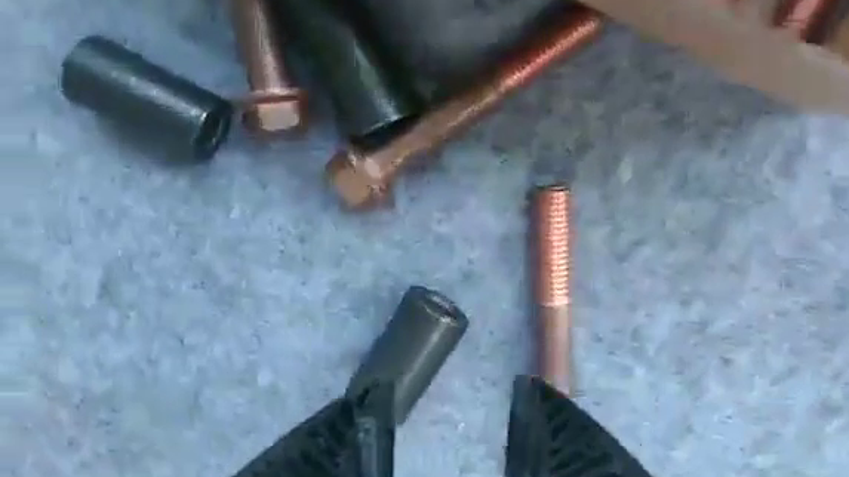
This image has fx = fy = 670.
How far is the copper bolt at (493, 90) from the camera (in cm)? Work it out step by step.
Actual span ≈ 7.5 cm
Edge pixels: (338, 192), (603, 19)
Apparent span = sqrt((603 - 338)^2 + (192 - 19)^2) = 316 px
Distance from the camera = focal length * actual span / apparent span = 670 * 7.5 / 316 = 15.9 cm
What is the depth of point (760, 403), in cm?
17.8
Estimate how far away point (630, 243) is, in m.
0.172
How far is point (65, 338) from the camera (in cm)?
18.7
